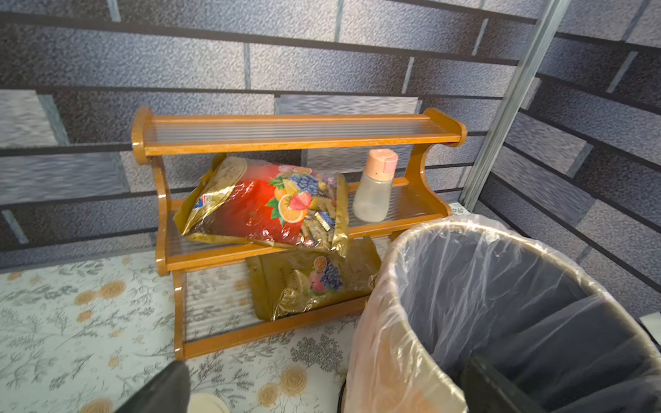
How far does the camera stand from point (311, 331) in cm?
49.0

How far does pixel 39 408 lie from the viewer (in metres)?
0.35

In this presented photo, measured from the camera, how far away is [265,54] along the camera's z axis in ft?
1.67

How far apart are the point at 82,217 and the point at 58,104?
202 mm

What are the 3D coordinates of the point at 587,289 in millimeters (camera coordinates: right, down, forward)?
(257, 78, 289)

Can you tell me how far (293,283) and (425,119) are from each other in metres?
0.38

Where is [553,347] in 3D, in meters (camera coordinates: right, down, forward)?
(0.241, 0.143, 0.310)

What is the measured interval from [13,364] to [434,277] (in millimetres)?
585

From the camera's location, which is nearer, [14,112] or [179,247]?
[179,247]

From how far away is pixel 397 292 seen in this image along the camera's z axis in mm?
240

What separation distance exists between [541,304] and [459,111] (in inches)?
22.29

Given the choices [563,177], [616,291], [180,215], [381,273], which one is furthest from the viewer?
[563,177]

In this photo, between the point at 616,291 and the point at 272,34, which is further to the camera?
the point at 616,291

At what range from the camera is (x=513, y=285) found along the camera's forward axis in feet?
1.11

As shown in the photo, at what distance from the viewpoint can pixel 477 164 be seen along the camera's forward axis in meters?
0.89

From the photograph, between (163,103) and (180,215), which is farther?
(163,103)

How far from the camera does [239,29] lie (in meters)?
0.47

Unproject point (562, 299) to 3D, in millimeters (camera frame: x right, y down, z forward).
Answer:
(247, 93, 306)

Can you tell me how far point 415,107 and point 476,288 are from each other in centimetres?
48.0

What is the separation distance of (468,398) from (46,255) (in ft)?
2.42

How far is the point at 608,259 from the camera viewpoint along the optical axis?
63.7cm

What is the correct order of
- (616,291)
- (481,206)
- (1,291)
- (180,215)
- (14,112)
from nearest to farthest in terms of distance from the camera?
(180,215)
(14,112)
(1,291)
(616,291)
(481,206)

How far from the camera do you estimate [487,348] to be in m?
0.38
